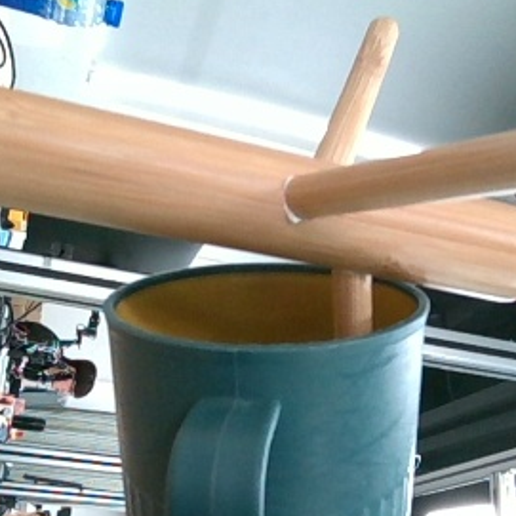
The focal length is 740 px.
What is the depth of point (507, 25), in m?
2.676
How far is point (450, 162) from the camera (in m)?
0.123
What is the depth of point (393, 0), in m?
2.545
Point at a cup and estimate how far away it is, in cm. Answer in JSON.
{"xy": [269, 429], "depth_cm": 13.5}
